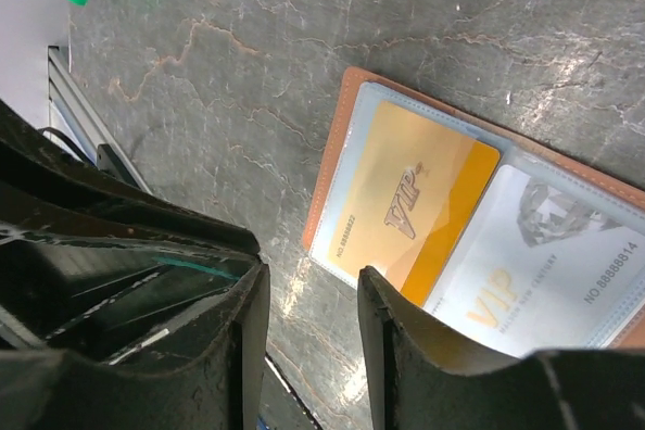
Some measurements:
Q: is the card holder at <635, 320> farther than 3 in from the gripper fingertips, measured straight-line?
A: yes
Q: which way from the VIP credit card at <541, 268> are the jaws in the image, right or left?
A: left
